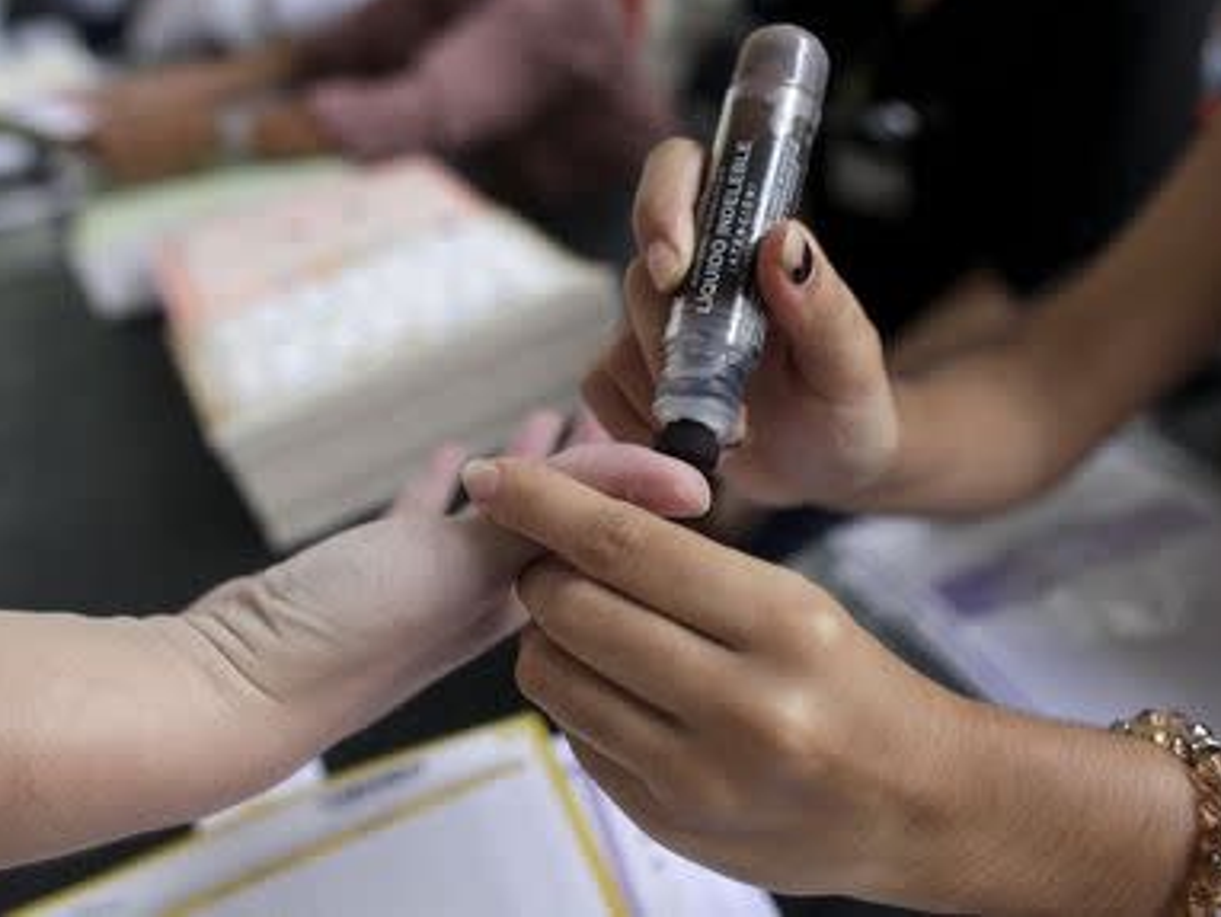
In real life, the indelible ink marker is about twelve centimetres long.
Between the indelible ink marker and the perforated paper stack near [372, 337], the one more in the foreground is the indelible ink marker.
